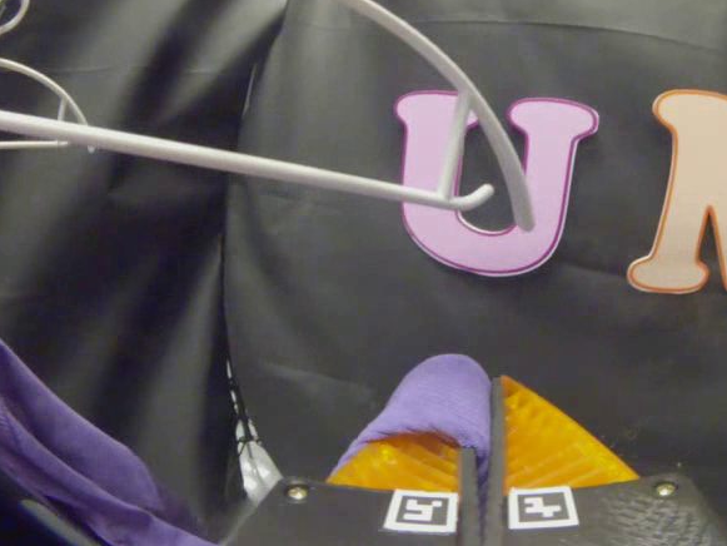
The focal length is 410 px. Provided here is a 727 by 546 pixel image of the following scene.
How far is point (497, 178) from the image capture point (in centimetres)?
55.4

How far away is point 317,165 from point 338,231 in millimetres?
139

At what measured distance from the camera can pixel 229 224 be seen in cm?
76.8

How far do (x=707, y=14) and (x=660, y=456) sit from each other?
0.792 m

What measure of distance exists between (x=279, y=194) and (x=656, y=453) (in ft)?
2.726

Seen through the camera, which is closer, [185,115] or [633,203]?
[633,203]

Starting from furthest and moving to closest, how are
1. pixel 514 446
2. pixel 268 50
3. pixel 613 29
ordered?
pixel 268 50 > pixel 613 29 > pixel 514 446

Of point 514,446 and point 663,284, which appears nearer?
point 514,446

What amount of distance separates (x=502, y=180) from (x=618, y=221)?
0.615 ft

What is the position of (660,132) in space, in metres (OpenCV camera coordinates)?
(0.373, -0.200, 0.374)

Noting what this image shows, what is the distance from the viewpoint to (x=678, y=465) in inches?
17.13

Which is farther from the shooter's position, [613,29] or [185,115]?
[185,115]

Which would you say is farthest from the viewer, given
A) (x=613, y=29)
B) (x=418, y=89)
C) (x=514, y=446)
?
(x=418, y=89)

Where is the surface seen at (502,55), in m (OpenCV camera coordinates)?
(0.191, -0.368, 0.486)

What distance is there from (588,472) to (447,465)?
0.035 m

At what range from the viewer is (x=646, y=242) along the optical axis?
0.428m

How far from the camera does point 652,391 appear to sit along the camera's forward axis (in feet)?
1.505

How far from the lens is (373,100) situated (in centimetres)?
63.3

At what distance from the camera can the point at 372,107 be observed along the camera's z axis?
0.636 metres

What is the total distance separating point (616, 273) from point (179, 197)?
2.439ft

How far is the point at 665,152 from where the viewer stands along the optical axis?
1.241 feet

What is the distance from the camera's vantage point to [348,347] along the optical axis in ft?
2.255

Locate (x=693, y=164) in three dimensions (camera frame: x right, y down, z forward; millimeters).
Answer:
(403, -143, 350)
